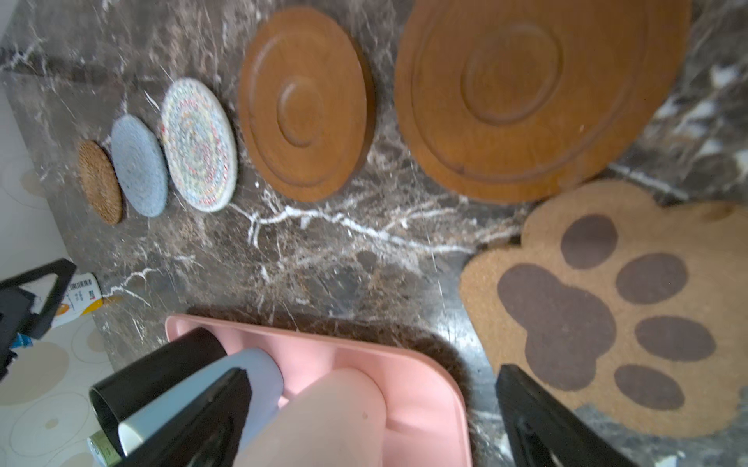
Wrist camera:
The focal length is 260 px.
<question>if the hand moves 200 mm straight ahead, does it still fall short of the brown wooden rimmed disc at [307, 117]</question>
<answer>No.</answer>
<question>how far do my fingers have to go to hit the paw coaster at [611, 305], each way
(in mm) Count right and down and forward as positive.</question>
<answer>[112, -4, 32]</answer>
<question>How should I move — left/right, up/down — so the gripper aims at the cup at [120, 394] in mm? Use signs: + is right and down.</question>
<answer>[-225, 141]</answer>
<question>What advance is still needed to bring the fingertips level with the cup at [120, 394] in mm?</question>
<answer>89</answer>
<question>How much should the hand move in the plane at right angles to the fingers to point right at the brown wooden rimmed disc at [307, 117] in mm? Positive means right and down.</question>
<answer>[-41, -73]</answer>
